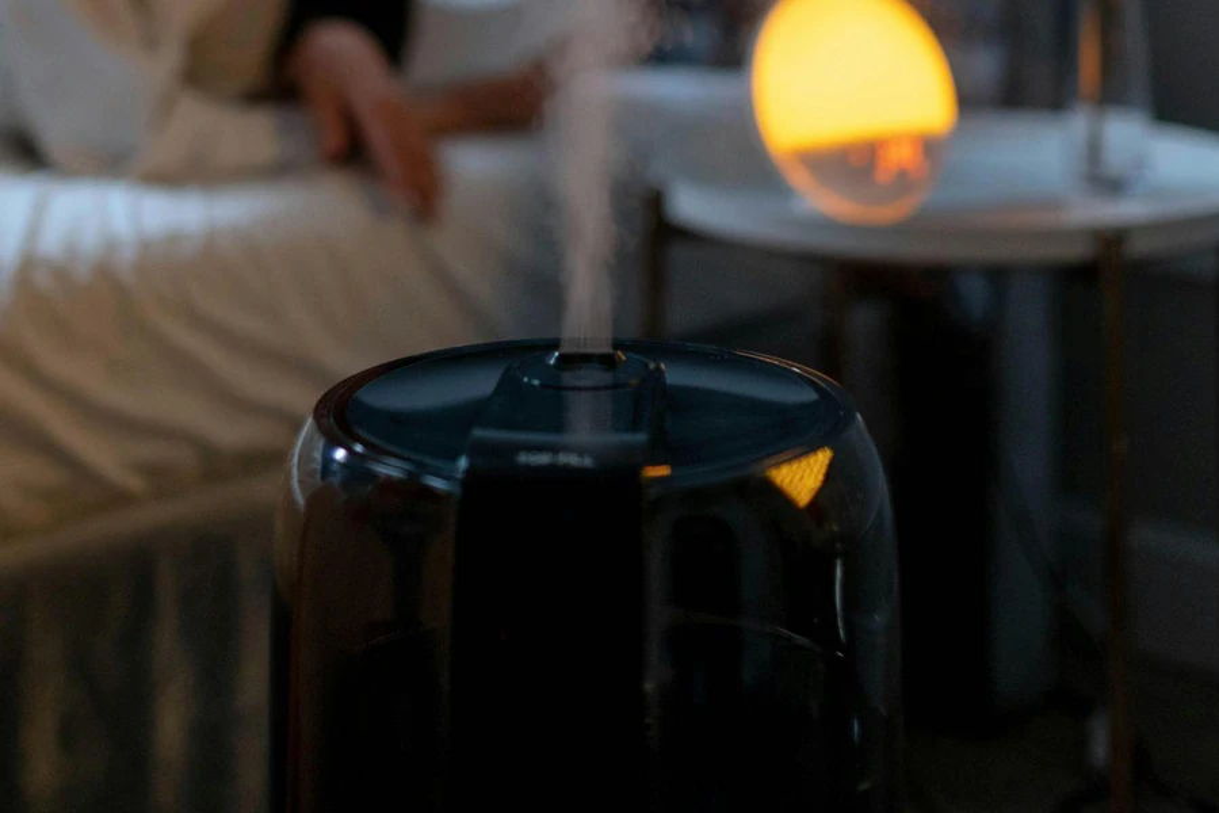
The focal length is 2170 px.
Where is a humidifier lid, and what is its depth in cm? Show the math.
Pixel: (555, 415)
Edges: (316, 415), (852, 411)
Span in pixels = √((852 − 316)² + (415 − 411)²) = 536 px
Actual span ≈ 20.5 cm
Distance from the camera = focal length × actual span ÷ span in pixels = 2170 × 20.5 ÷ 536 = 83.0 cm
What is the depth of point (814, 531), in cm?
82.3
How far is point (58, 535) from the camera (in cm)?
117.6
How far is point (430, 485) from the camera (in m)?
0.80
